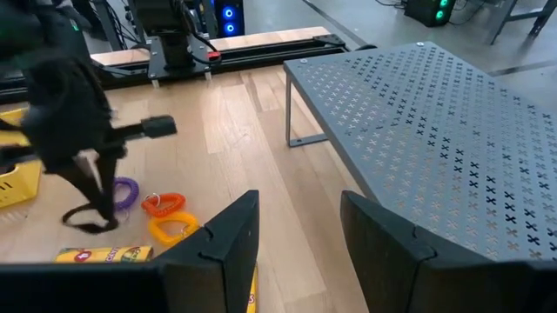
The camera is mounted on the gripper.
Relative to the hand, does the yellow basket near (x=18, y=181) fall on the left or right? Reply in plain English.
Aligning the TCP with the yellow basket requires a shift to the left.
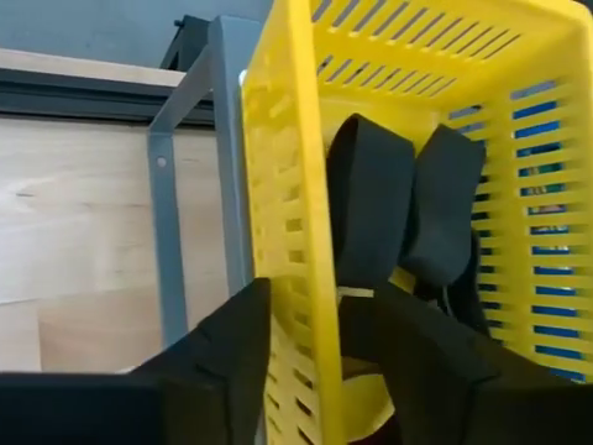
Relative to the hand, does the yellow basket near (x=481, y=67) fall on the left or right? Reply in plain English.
Aligning the TCP with the yellow basket requires a shift to the right.
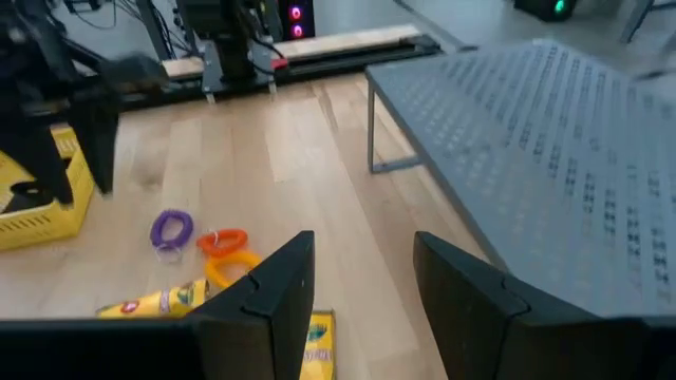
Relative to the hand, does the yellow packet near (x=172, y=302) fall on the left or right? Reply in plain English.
Aligning the TCP with the yellow packet near (x=172, y=302) requires a shift to the left.
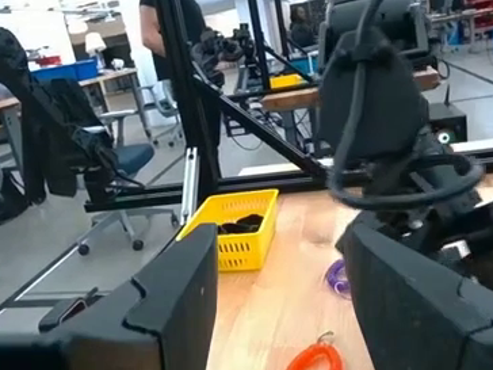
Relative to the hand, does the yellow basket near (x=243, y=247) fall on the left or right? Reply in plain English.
Aligning the TCP with the yellow basket near (x=243, y=247) requires a shift to the left.
